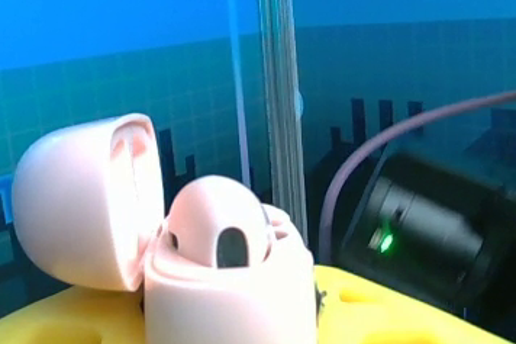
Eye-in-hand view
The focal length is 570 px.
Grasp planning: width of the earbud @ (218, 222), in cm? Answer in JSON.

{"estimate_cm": 1.4}

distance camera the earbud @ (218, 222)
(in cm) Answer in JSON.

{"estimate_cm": 6.8}

